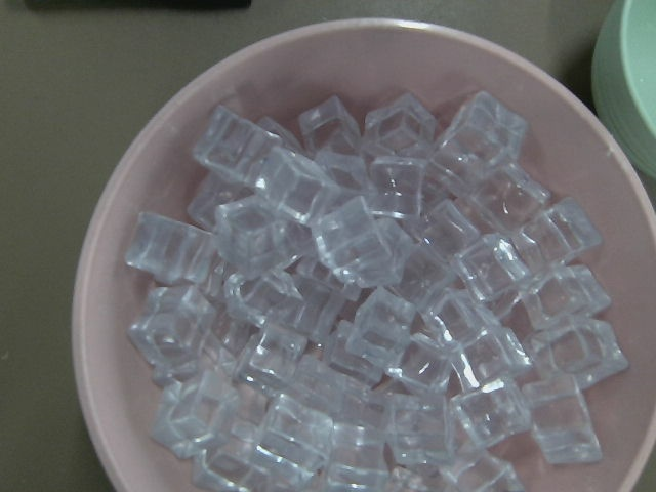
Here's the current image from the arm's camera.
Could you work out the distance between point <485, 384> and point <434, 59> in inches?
I get 5.0 inches.
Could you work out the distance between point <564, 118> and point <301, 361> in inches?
I get 5.4 inches.
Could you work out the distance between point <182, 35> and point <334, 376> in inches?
I get 7.6 inches.
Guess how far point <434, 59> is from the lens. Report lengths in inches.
It's 6.8 inches away.
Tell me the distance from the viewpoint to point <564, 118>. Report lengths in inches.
I'd say 6.7 inches.
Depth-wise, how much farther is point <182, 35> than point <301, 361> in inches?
The gap is 2.3 inches.
